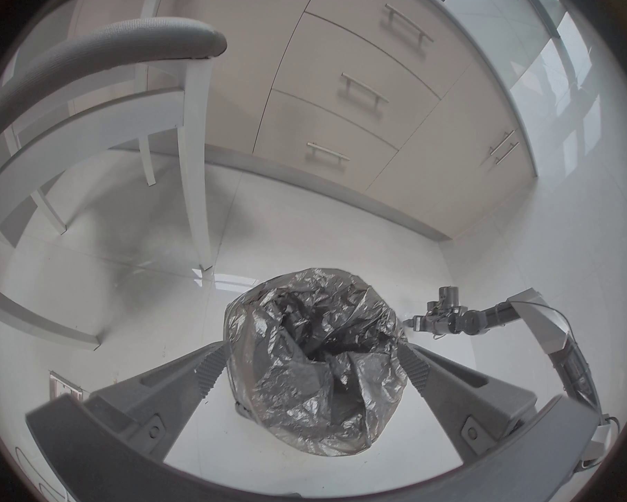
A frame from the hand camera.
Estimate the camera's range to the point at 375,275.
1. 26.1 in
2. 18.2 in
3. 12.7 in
1.

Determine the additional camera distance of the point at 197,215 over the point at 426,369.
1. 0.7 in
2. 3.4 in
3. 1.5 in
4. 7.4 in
4.

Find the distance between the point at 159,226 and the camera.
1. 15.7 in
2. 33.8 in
1.

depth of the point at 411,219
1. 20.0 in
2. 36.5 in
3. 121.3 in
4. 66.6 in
2.

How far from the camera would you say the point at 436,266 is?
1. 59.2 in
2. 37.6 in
2.

